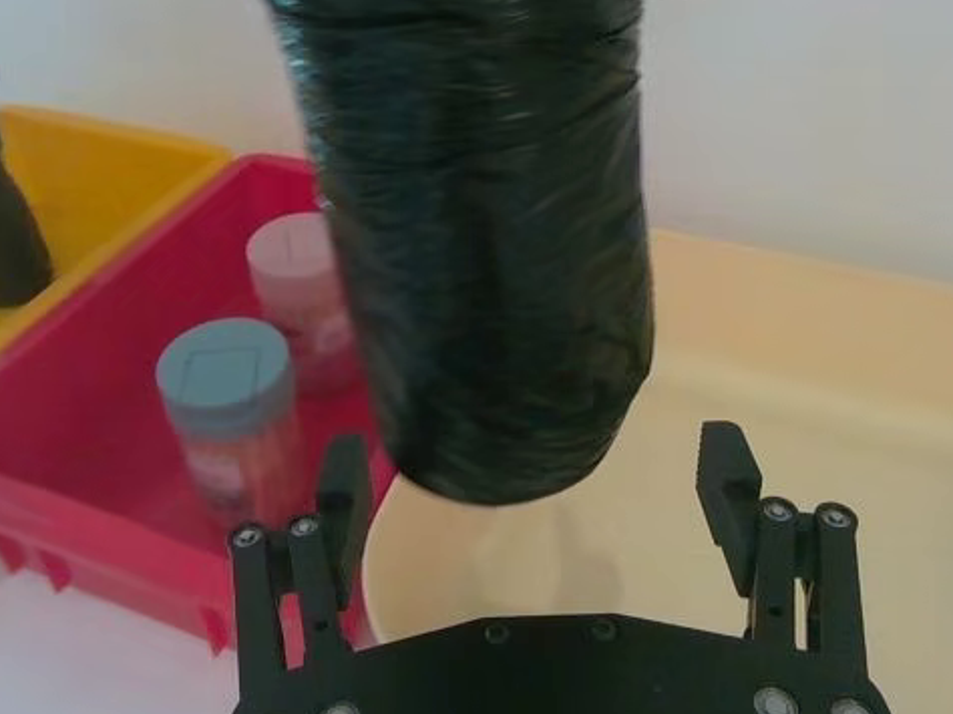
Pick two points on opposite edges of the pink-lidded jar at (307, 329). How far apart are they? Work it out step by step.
Physical size ≈ 8.6 cm
Endpoints: (281, 218), (323, 393)
Apparent size = √((323 − 281)² + (393 − 218)²) = 180 px
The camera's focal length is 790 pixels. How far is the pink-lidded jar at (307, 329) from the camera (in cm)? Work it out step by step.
Distance = focal length × physical size / apparent size = 790 × 8.6 / 180 = 37.7 cm
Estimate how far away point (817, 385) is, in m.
0.39
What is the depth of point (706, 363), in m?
0.41
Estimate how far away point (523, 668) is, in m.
0.11
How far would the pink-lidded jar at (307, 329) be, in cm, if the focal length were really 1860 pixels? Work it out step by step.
Distance = focal length × physical size / apparent size = 1860 × 8.6 / 180 = 88.9 cm
